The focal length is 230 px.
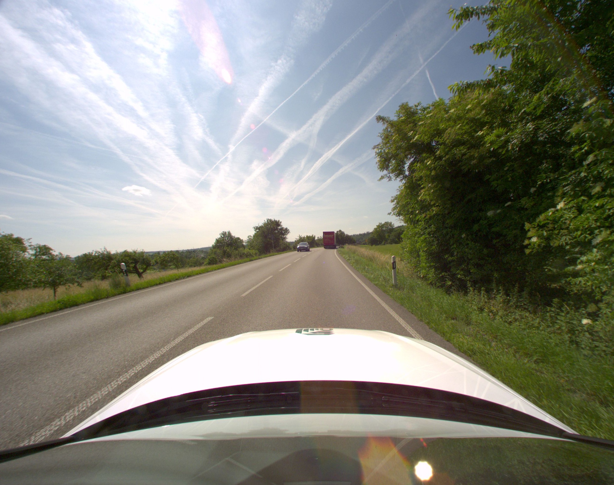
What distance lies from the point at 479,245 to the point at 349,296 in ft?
12.8

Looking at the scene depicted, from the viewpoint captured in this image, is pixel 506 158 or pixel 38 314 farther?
pixel 38 314

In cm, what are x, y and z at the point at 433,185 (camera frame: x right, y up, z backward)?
(326, 148, -615)

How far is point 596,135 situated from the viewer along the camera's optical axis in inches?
120

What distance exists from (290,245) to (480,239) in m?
59.8

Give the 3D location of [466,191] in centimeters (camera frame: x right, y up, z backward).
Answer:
(441, 138, -651)

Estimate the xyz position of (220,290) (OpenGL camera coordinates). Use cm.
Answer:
(-299, -160, -753)

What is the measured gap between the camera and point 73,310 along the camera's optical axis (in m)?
5.65

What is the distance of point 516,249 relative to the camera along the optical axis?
6.22 meters

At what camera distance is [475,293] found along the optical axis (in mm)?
6265

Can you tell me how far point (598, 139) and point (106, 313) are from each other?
31.5 ft

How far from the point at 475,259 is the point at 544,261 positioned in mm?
1583

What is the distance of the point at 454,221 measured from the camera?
7.27m

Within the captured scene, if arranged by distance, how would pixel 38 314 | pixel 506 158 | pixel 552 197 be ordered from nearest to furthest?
pixel 552 197 → pixel 506 158 → pixel 38 314

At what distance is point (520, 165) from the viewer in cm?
500

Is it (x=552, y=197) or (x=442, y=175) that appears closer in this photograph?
(x=552, y=197)

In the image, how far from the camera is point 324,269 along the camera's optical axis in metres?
12.5

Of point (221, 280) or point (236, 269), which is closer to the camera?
point (221, 280)

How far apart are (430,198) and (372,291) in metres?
3.07

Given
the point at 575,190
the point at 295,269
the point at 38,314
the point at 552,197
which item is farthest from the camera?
the point at 295,269

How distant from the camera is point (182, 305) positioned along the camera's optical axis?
5756 millimetres

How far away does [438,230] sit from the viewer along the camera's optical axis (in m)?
7.62

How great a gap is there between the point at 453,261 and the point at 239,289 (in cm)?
694
